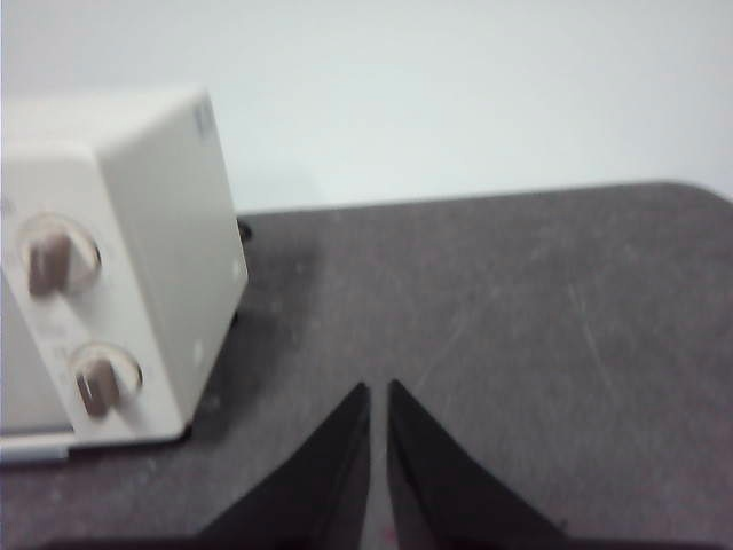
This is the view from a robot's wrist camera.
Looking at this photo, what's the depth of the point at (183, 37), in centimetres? approximately 62 cm
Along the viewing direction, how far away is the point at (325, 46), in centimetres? approximately 63 cm
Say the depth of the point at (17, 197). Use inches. approximately 9 in
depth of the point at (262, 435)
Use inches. approximately 13 in
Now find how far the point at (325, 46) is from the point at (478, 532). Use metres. approximately 0.65 m
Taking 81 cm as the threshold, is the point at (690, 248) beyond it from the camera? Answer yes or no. no
